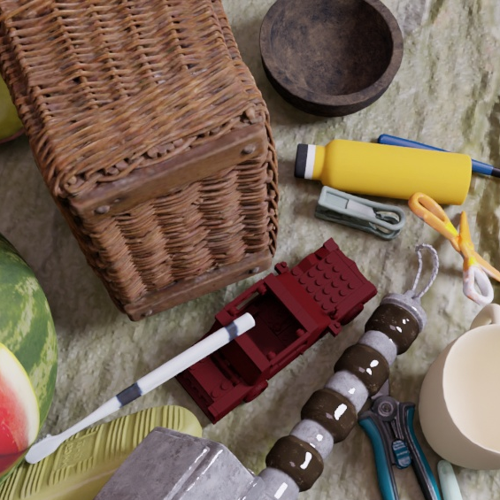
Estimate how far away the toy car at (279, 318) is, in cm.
62.8
